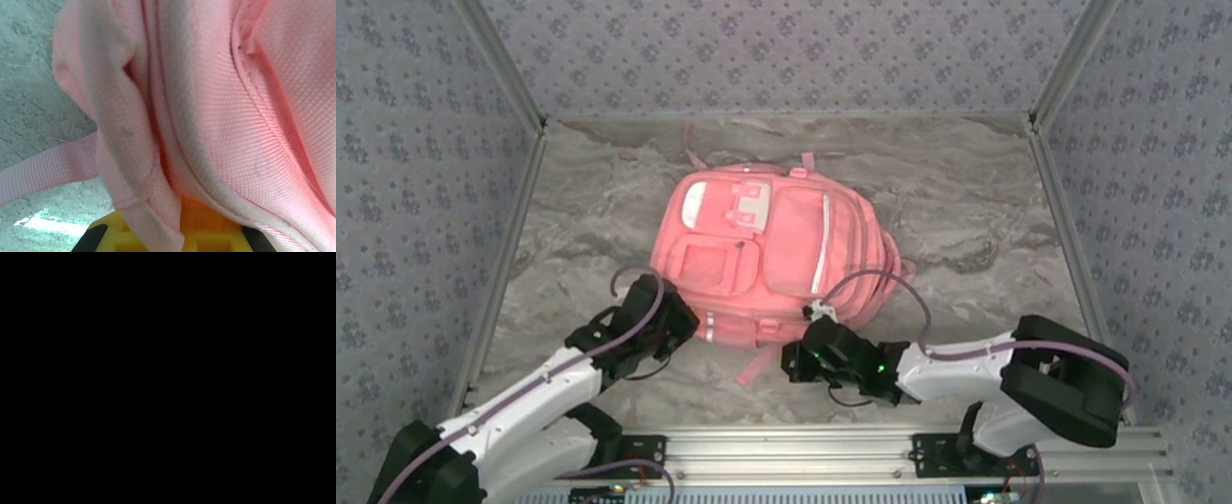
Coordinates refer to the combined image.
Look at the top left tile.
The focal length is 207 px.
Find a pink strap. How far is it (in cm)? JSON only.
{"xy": [48, 170], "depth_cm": 11.1}
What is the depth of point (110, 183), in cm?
6.0
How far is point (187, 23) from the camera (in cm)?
4.7
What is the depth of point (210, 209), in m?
0.072
